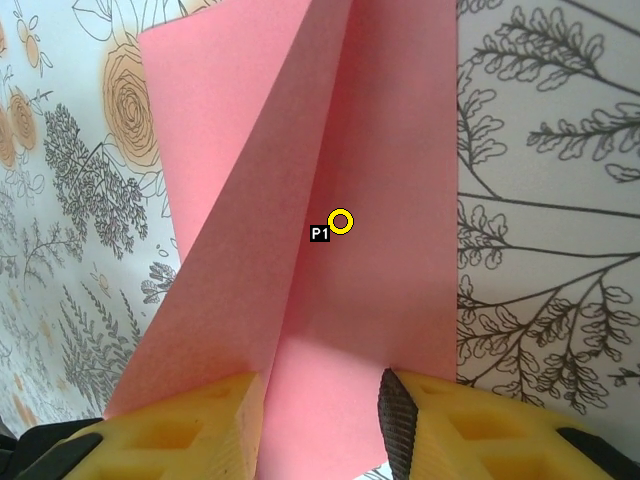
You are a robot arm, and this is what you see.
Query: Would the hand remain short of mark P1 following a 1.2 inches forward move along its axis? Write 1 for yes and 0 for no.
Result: 0
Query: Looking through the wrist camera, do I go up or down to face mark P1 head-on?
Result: up
